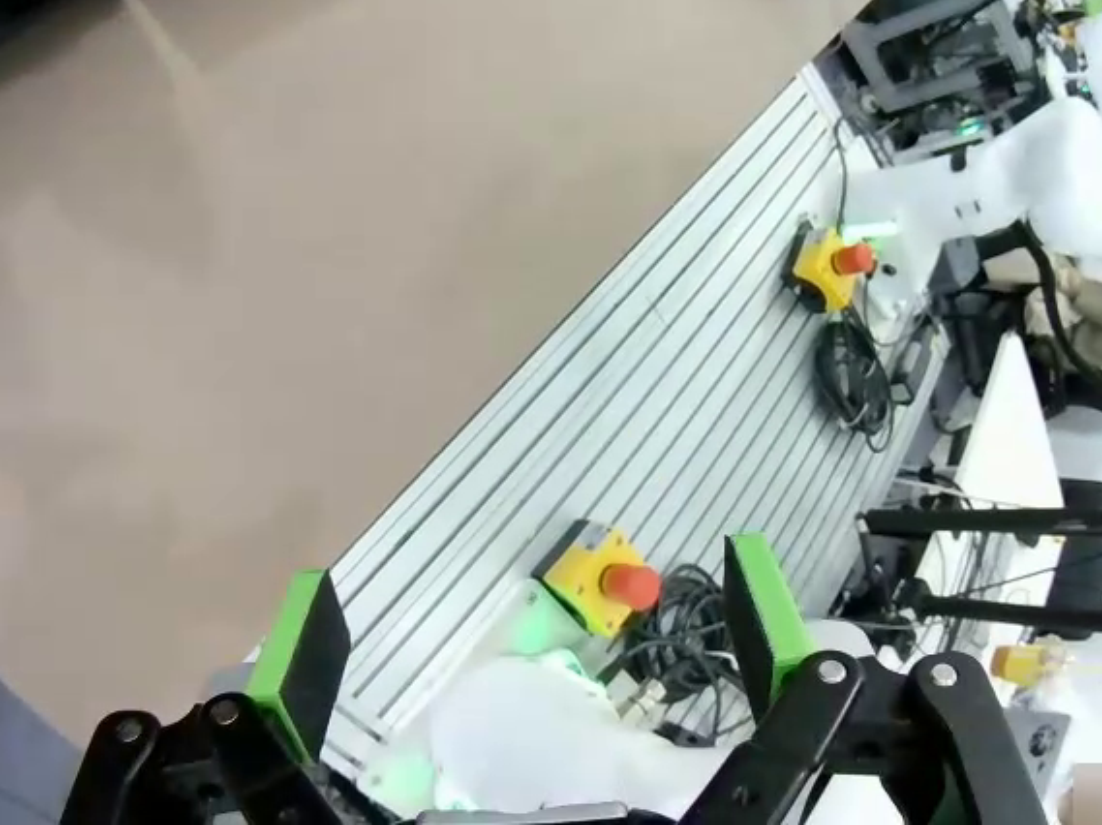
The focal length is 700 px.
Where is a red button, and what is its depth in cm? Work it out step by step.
Location: (628, 583)
Edges: (600, 584), (658, 590)
Apparent size = sqrt((658 - 600)**2 + (590 - 584)**2) = 58 px
Actual size ~ 4.9 cm
Distance from the camera = focal length * actual size / apparent size = 700 * 4.9 / 58 = 59.1 cm
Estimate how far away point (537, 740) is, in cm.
47.0
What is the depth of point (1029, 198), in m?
0.67
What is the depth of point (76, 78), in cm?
31.6
